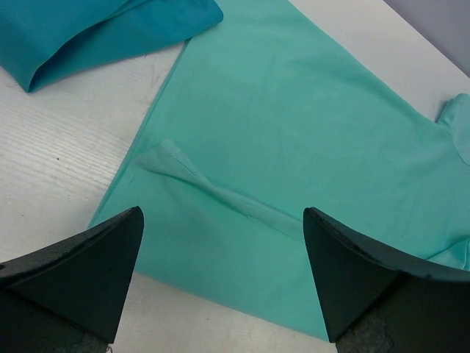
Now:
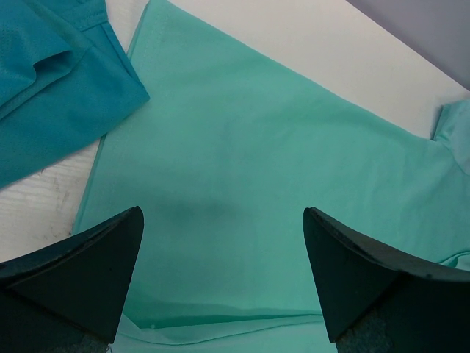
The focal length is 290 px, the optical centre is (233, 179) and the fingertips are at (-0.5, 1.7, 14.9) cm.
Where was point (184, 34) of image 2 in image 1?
out of view
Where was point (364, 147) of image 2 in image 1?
[375, 110]
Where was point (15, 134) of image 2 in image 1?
[138, 19]
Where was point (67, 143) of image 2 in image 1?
[165, 37]
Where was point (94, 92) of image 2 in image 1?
[188, 6]
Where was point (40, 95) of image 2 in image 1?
[156, 0]
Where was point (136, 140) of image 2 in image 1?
[207, 51]
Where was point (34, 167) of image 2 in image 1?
[142, 50]
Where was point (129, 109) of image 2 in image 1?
[208, 23]
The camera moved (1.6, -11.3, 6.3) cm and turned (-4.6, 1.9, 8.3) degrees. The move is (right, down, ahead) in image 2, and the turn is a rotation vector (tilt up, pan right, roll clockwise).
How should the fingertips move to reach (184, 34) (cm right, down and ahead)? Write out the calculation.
Same point in image 1: out of view, so can't triangulate
Depth by eye ~ 22.6 cm
Right of the camera = (x - centre x) * depth / focal length = (184 - 233) * 22.6 / 290 = -3.8 cm
Down from the camera = (y - centre y) * depth / focal length = (34 - 179) * 22.6 / 290 = -11.3 cm
From the fingertips = (right, down, depth) - fingertips = (-3.8, -11.3, 22.6) - (-0.5, 1.7, 14.9) = (-3.3, -13.0, 7.7) cm
Between the fingers? no
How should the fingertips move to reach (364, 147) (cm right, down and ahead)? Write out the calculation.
Same point in image 1: (375, 110)
Lens distortion: small
With the camera's turn undone = (375, 110) rotated by (4.6, -1.9, -8.3) degrees = (354, 67)
Disparity in y = 67 - 147 = -80 px
Pixels from centre = 67 - 179 = -112 px
Depth = (focal length * move down - pixels from centre * move ahead) / disparity = (290 * (-11.3) - (-112) * 6.3) / (-80) = (-3277 - (-705.6)) / (-80) = -2571.4 / (-80) = 32.1 cm
Right of the camera = (x - centre x) * depth / focal length = (364 - 233) * 32.1 / 290 = 14.5 cm
Down from the camera = (y - centre y) * depth / focal length = (147 - 179) * 32.1 / 290 = -3.5 cm
From the fingertips = (right, down, depth) - fingertips = (14.5, -3.5, 32.1) - (-0.5, 1.7, 14.9) = (15.0, -5.2, 17.2) cm
Between the fingers? no
